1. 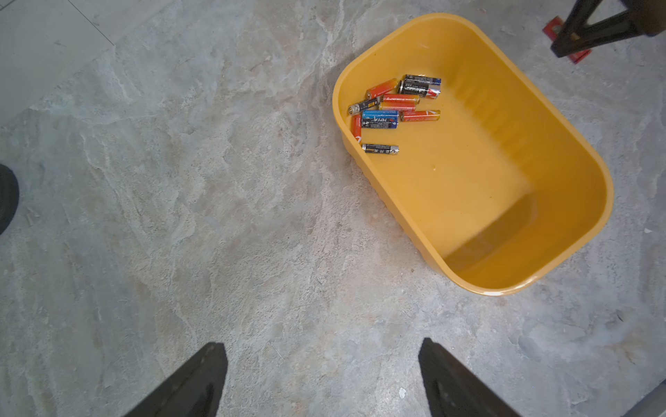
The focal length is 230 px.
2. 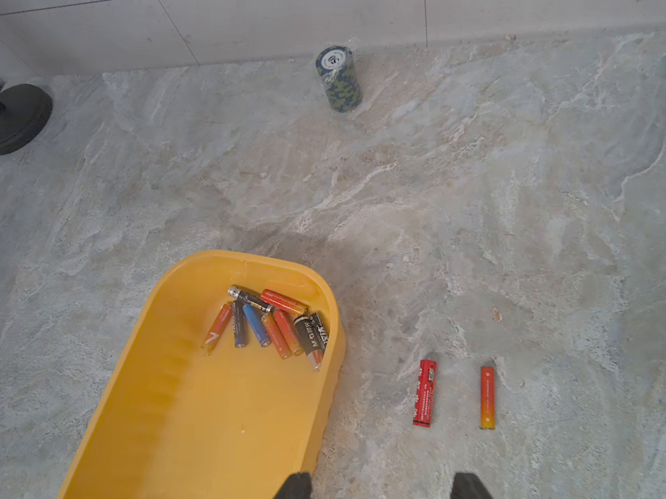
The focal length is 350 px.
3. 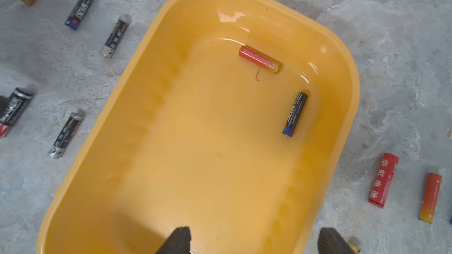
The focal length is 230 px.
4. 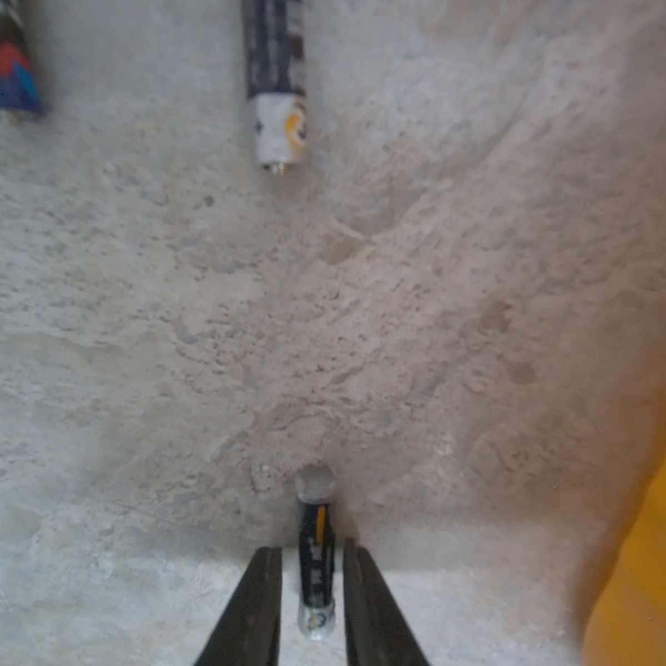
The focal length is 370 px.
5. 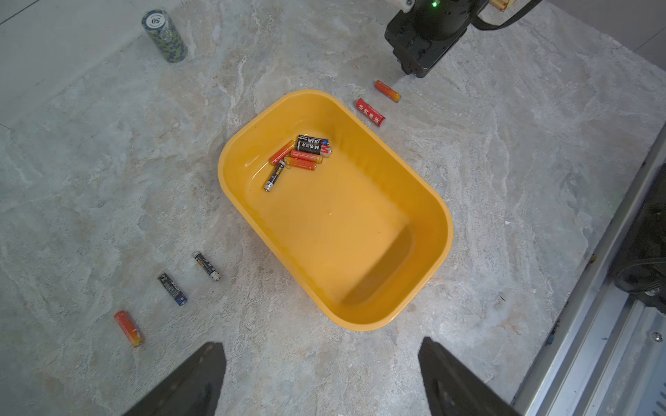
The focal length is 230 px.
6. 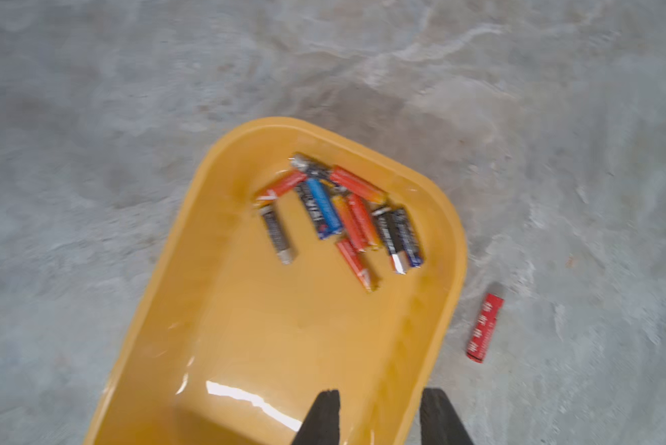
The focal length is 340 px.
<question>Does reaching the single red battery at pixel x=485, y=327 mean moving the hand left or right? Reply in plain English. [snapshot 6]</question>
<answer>The answer is right.</answer>
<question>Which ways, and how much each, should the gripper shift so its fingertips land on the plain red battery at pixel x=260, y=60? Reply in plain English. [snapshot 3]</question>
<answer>The fingertips need to go 0.2in to the right, 0.9in up and 6.5in forward.</answer>
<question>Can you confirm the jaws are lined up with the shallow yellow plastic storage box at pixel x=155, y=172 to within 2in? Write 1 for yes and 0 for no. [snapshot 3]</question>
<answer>0</answer>
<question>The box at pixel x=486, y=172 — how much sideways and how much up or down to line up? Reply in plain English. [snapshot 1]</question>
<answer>Move 7.1in to the right and 0.4in up to align with the box at pixel x=486, y=172.</answer>
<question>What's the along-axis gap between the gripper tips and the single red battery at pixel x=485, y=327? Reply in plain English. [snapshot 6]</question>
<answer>Approximately 5.1in.</answer>
